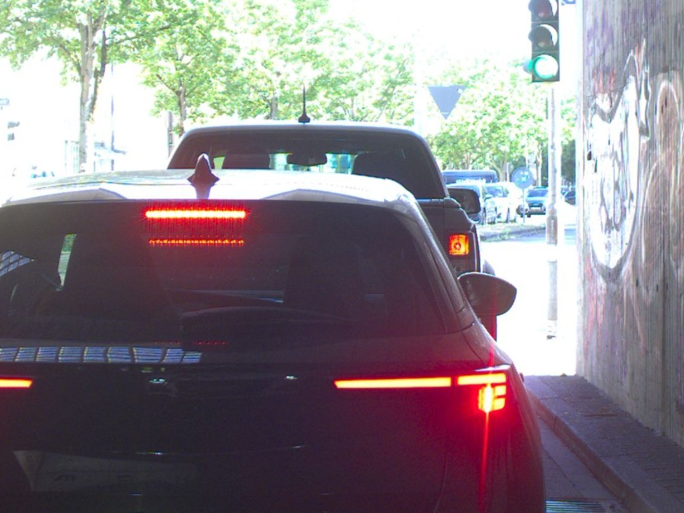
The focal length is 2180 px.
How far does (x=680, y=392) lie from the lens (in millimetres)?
11982

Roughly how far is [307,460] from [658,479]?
5887 mm

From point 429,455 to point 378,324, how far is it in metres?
0.33

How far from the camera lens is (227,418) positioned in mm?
4996

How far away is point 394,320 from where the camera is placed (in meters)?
5.22

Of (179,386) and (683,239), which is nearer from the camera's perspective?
(179,386)

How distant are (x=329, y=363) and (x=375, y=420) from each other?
0.56 ft

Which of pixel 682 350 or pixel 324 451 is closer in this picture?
pixel 324 451

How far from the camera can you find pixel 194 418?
499 cm

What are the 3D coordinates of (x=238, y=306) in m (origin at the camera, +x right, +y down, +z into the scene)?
(-0.25, 0.12, 5.16)

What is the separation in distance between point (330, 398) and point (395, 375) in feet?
0.54

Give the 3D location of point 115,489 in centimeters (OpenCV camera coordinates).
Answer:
(-52, 53, 503)

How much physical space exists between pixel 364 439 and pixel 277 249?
608mm

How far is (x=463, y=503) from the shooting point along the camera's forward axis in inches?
203

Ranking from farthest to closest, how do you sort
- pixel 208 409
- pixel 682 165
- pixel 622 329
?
pixel 622 329
pixel 682 165
pixel 208 409

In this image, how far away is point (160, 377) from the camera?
499cm

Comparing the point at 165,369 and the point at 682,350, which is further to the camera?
the point at 682,350

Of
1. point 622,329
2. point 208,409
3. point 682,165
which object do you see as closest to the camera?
point 208,409

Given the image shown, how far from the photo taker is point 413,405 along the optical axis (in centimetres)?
509

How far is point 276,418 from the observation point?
501 cm

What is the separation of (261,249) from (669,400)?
7.27 metres

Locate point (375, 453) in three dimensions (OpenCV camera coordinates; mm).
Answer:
(77, 450, 5035)

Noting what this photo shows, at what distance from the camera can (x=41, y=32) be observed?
59885mm
